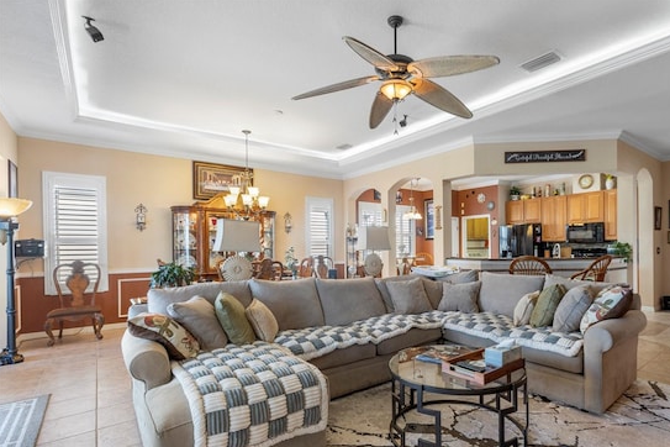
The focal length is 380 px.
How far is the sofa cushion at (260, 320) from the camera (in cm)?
295.7
